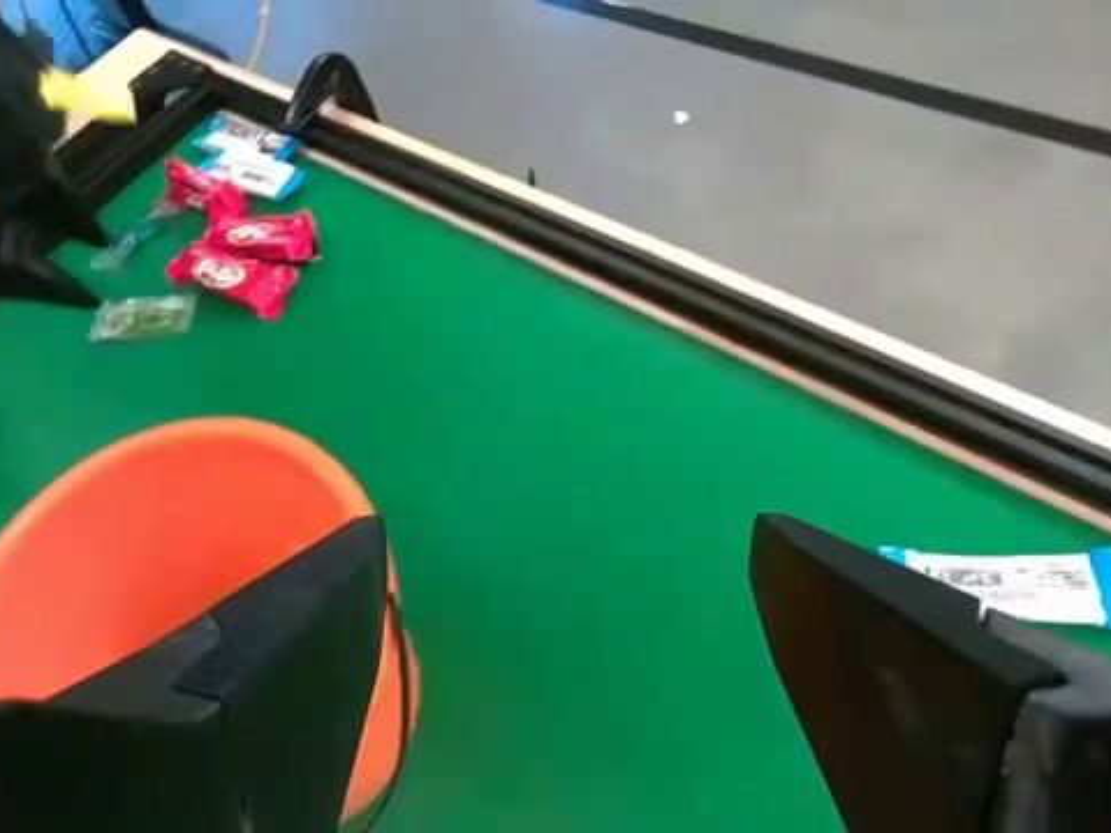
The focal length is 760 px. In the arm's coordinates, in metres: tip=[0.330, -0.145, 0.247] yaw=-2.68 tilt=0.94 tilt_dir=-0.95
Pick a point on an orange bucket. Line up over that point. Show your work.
Orange bucket: pixel (153, 556)
Going straight down, the gripper lands at: (664, 774)
Error right in the picture ≈ -0.200 m
Error up in the picture ≈ 0.077 m
Picture right, in the arm's axes = (cos(yaw), sin(yaw)) = (cos(-2.68), sin(-2.68)) = (-0.895, -0.445)
Picture up, in the arm's axes = (-sin(yaw), cos(yaw)) = (0.445, -0.895)
Move = error right × picture right + error up × picture up = -0.200 × (-0.895, -0.445) + 0.077 × (0.445, -0.895) = (0.213, 0.020) m
New position = tip + move = (0.330, -0.145) + (0.213, 0.020) = (0.543, -0.125) m
Distance to move = √(0.213² + 0.020²) = 0.214 m
Lined up before the move (within 0.02 m)? 0.214 ≥ 0.02, so no
